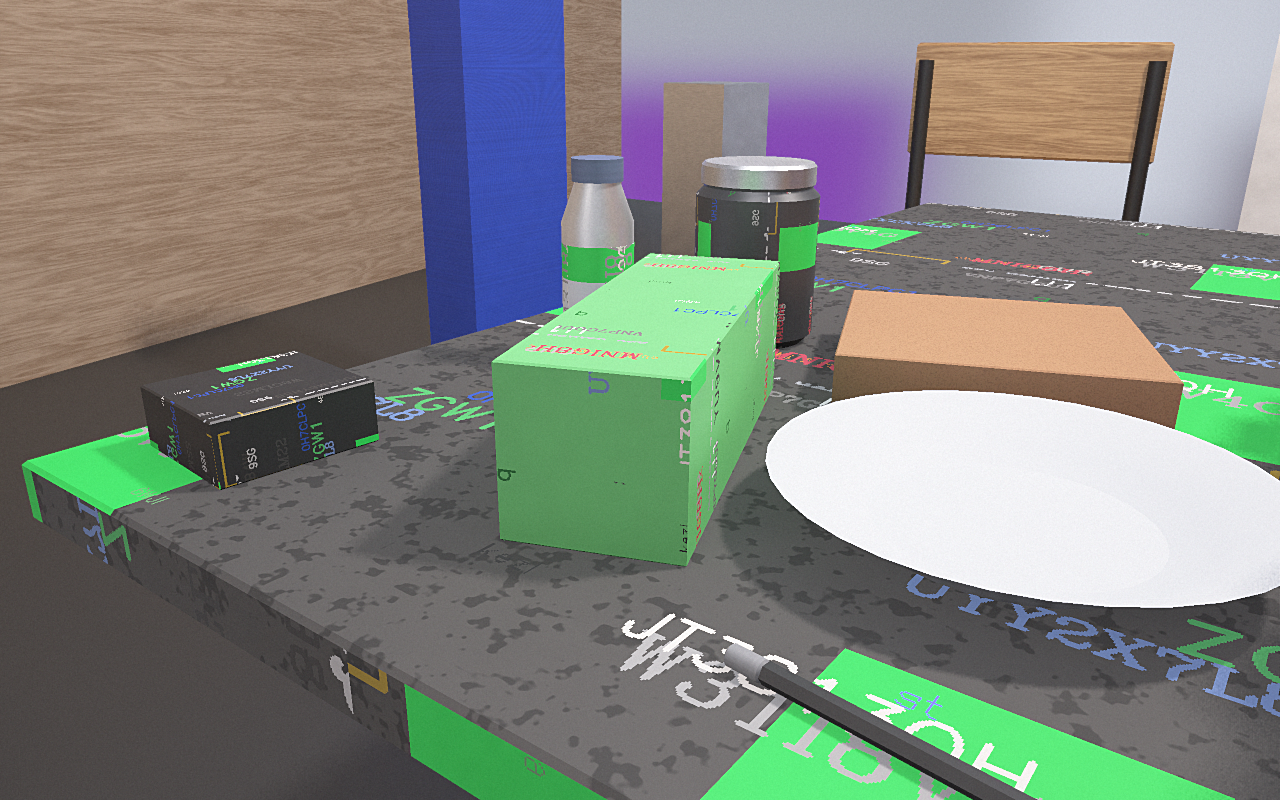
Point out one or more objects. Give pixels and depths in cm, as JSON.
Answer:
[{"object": "box", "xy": [1003, 352], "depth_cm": 49.1}]

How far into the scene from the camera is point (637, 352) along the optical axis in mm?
345

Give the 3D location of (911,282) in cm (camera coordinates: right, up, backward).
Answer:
(22.5, 9.7, -78.9)

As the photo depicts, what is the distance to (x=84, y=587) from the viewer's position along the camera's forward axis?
1552 millimetres

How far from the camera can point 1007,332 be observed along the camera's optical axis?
527 mm

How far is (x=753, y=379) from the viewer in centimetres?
45.4

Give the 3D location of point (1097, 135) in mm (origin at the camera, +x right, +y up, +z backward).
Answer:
(802, 463, -1668)

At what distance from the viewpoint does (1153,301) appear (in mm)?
730

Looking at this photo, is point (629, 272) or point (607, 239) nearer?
point (629, 272)

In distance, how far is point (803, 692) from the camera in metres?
0.265

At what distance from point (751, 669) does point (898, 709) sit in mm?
42

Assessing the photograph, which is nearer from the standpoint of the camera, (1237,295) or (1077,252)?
(1237,295)

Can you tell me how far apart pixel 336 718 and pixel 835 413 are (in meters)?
1.037

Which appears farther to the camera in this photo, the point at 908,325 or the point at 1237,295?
the point at 1237,295

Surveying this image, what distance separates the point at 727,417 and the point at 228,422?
207 mm

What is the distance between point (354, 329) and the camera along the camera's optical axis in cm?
304.9

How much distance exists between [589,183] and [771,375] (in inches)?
5.85

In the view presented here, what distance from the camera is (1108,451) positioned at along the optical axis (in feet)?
1.347
